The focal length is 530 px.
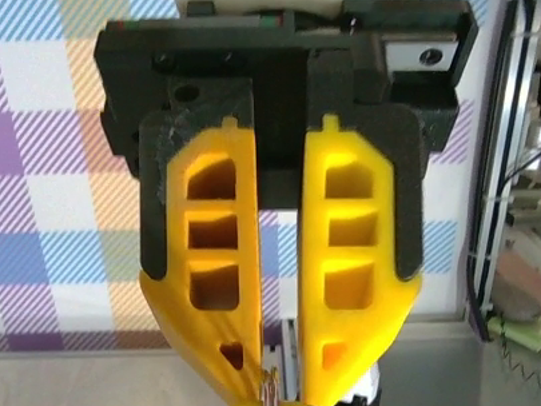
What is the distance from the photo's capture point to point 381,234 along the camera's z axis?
0.366ft

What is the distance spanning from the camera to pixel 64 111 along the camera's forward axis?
70.0 cm

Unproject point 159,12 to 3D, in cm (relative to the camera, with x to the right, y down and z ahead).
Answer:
(-13.6, -23.2, 65.5)

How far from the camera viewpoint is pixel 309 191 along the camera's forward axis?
114mm

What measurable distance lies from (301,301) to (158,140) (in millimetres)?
47

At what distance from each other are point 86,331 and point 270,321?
11.71 inches

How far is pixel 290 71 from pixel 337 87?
0.050ft

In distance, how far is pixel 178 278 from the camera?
108mm

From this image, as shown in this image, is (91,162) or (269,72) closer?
(269,72)

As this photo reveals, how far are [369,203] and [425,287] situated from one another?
2.438 ft

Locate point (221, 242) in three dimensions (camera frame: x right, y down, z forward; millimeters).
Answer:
(-11, 9, 116)

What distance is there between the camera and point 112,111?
139 millimetres

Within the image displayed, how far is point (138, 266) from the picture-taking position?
31.04 inches

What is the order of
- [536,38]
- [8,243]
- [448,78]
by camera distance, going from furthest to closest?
[8,243], [536,38], [448,78]

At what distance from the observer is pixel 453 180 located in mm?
743

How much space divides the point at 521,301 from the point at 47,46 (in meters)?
0.755

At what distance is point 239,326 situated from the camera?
0.106 m

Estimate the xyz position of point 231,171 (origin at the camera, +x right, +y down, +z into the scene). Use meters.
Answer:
(-0.009, -0.007, 0.117)

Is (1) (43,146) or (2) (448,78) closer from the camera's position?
(2) (448,78)

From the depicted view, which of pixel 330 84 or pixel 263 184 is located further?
pixel 263 184

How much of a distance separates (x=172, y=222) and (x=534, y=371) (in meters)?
0.726

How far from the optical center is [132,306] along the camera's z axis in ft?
2.679

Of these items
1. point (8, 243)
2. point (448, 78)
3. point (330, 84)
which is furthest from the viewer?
point (8, 243)
